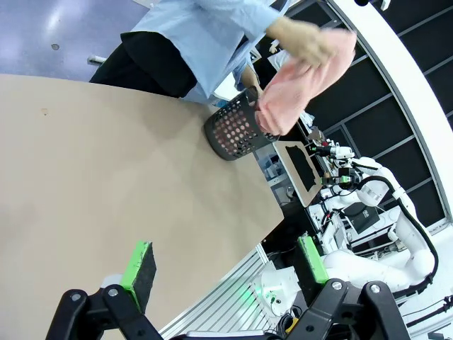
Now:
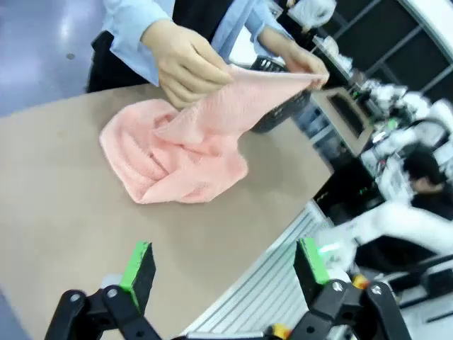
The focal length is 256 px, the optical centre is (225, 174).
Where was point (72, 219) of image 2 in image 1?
[41, 201]
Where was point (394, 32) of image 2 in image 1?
[360, 98]
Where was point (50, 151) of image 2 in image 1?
[32, 124]
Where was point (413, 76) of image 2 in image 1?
[369, 142]
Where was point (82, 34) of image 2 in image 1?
[74, 28]
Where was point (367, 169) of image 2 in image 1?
[313, 221]
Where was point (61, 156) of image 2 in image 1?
[42, 133]
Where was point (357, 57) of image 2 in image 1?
[318, 116]
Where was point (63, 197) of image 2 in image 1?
[35, 175]
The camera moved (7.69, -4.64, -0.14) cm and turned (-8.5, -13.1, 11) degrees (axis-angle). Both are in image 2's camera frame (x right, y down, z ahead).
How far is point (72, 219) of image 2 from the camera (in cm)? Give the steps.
Same point in image 1: (41, 201)
Lens distortion: too large to triangulate
Depth: about 42.8 cm
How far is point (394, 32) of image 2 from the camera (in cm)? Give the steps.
Same point in image 1: (360, 98)
Lens distortion: too large to triangulate
Depth: about 339.0 cm
